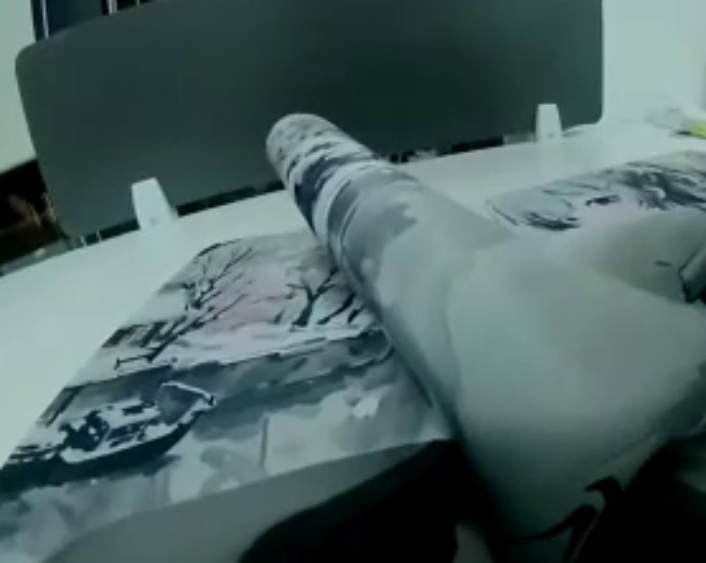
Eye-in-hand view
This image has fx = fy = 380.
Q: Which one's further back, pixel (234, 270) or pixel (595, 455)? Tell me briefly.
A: Pixel (234, 270) is deeper.
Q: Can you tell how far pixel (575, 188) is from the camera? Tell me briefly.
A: It's 11.7 inches away.
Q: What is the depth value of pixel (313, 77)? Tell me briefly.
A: Approximately 17.3 inches.
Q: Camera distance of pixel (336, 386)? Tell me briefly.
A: Roughly 6.3 inches from the viewpoint.
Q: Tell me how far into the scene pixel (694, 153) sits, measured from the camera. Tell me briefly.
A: Close to 12.9 inches.
